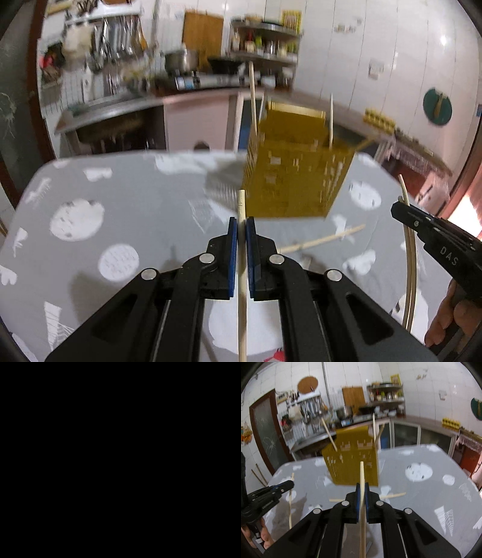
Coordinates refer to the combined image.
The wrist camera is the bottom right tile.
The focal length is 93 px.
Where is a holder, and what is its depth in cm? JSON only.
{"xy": [352, 464], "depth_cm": 25.0}
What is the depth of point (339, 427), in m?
1.194
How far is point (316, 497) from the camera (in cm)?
27.2
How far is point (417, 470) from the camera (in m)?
0.295
